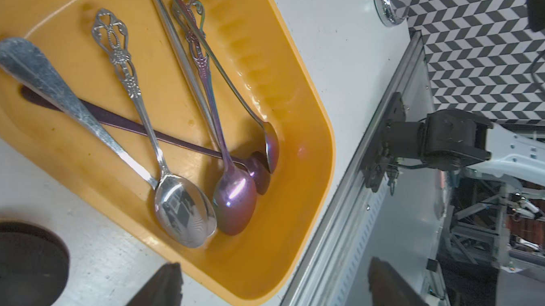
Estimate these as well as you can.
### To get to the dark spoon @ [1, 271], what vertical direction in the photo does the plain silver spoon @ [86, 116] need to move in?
down

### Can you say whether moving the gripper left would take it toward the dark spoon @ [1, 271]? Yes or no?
yes

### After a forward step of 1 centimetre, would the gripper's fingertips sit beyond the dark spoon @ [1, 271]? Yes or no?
no

